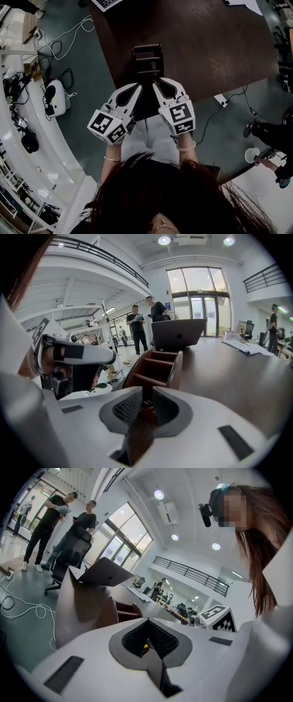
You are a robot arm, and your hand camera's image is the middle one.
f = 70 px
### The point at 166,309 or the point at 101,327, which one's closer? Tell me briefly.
Should be the point at 101,327.

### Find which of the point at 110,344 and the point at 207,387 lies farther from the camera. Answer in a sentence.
The point at 110,344 is the farther one.

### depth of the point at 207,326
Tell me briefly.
Estimated at 2.91 meters.

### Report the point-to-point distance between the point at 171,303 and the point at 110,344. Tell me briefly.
Around 3.48 meters.

